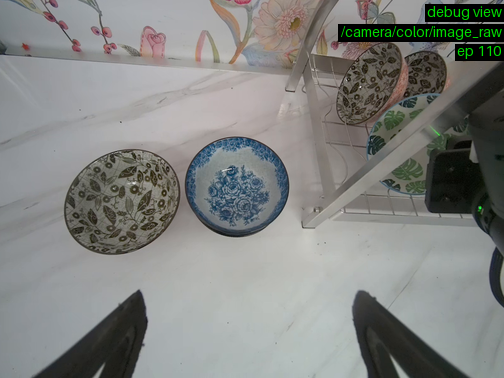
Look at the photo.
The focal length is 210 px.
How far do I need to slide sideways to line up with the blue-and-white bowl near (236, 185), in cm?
1.9 cm to the left
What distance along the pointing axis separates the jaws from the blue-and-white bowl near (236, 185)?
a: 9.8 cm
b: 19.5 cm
b
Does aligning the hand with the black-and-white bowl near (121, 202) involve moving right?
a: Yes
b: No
b
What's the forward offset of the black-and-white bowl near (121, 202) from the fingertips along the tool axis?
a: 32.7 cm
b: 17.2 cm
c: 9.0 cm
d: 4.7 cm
b
